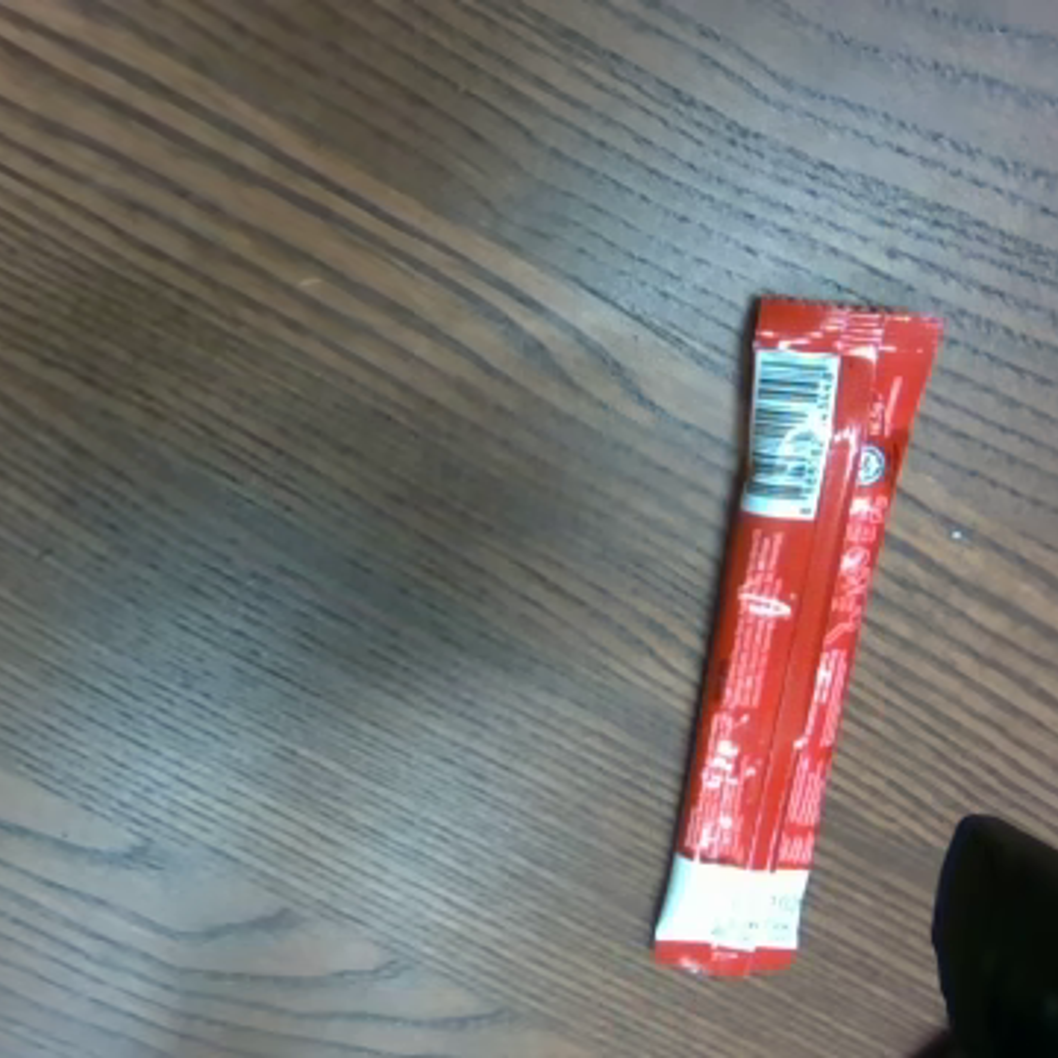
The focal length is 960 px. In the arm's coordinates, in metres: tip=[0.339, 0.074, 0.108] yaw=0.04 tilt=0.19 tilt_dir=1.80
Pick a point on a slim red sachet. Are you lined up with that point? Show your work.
Slim red sachet: pixel (841, 357)
Spot straight below the gripper: (435, 541)
Error right in the picture ≈ 0.080 m
Error up in the picture ≈ 0.041 m
Picture right, in the arm's axes = (cos(yaw), sin(yaw)) = (cos(0.04), sin(0.04)) = (0.999, 0.040)
Picture up, in the arm's axes = (-sin(yaw), cos(yaw)) = (-0.040, 0.999)
Move = error right × picture right + error up × picture up = 0.080 × (0.999, 0.040) + 0.041 × (-0.040, 0.999) = (0.078, 0.044) m
Goal = tip + move = (0.339, 0.074) + (0.078, 0.044) = (0.417, 0.118) m
Length of the move = √(0.078² + 0.044²) = 0.090 m
Lined up (within 0.02 m)? 0.090 ≥ 0.02, so no
